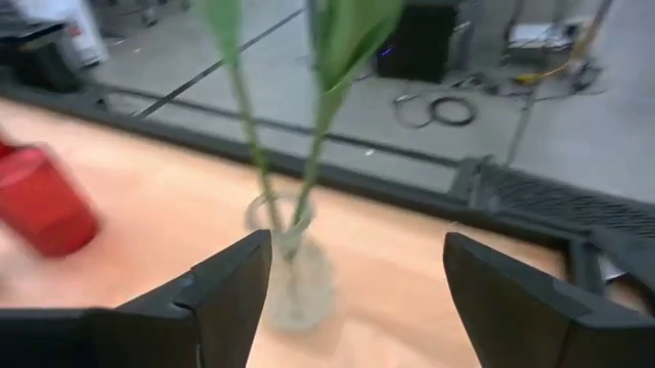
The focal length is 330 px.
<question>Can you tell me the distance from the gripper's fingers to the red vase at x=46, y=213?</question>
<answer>29.4 centimetres.</answer>
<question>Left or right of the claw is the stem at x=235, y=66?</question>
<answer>Left.</answer>
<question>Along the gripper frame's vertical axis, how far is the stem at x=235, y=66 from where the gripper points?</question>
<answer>Up 5.4 centimetres.</answer>
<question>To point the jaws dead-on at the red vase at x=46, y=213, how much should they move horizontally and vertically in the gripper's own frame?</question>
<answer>Left 24.5 centimetres; down 6.1 centimetres.</answer>
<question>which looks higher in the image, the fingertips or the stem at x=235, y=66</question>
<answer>The stem at x=235, y=66.</answer>
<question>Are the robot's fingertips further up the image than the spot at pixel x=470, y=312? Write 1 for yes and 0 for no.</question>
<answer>1.</answer>
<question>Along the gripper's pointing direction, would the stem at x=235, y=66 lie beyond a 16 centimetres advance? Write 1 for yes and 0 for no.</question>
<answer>0</answer>
